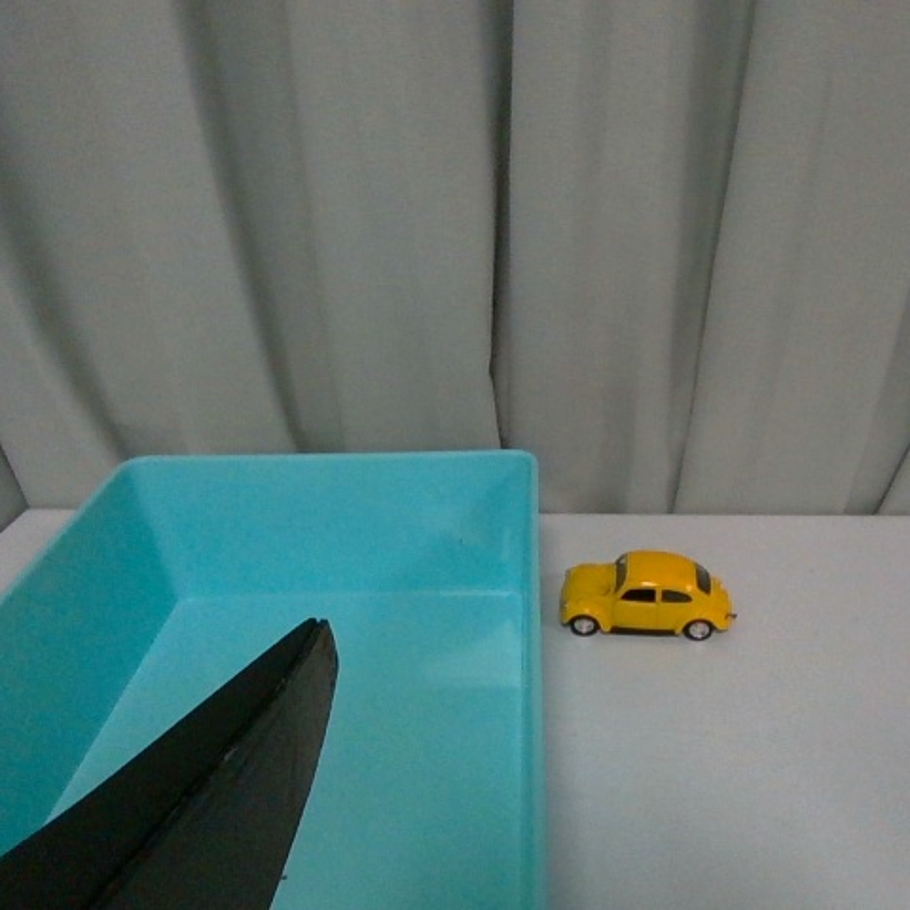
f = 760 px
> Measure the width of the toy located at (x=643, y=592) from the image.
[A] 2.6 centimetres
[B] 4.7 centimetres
[B]
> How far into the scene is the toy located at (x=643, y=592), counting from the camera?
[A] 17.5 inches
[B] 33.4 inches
[A]
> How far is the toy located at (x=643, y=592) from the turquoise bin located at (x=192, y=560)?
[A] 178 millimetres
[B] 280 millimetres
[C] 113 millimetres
[B]
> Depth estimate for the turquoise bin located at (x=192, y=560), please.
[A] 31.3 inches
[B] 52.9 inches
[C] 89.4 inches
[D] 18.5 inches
[D]
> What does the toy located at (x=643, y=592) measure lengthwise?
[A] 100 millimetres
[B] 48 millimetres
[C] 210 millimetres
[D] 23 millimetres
[A]
